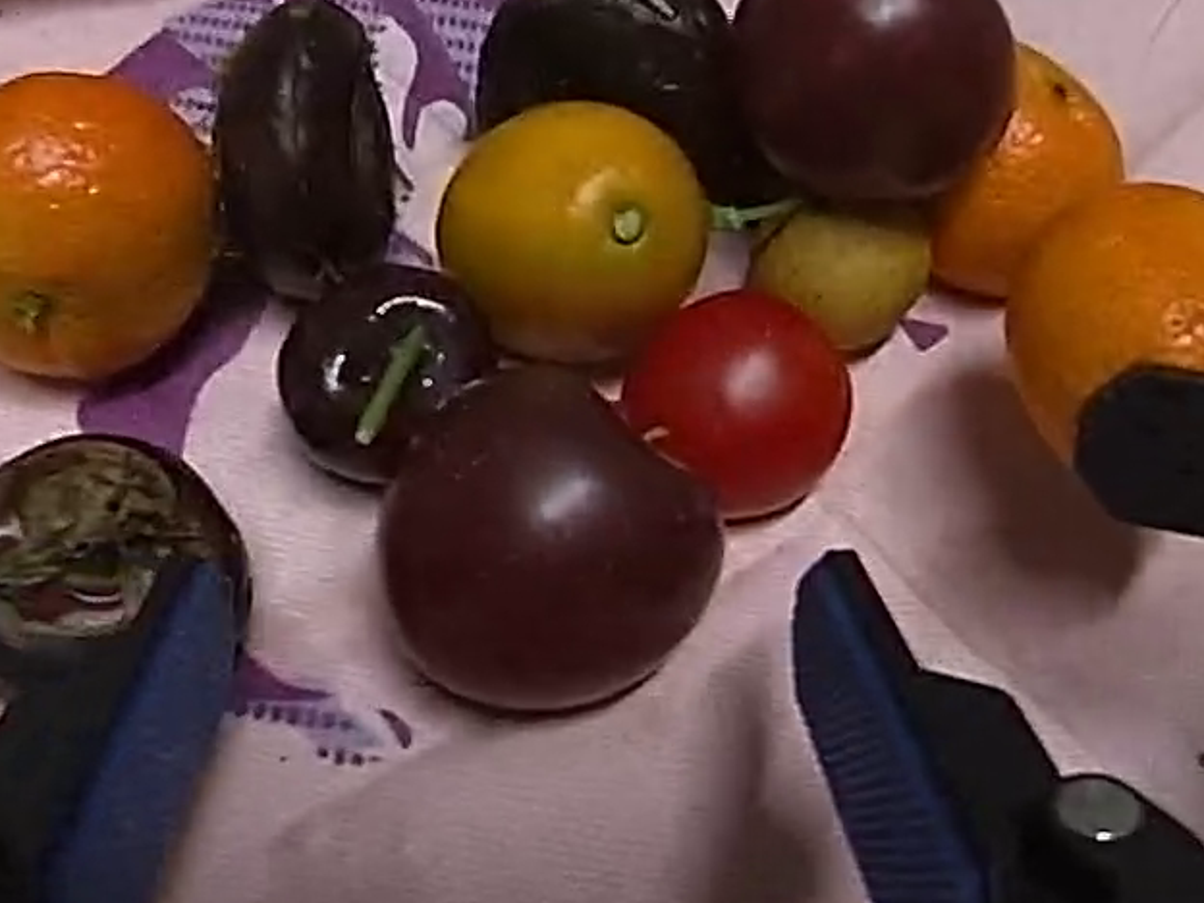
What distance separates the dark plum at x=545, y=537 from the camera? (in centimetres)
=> 12.2 cm.
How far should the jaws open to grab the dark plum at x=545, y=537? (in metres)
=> 0.038 m.
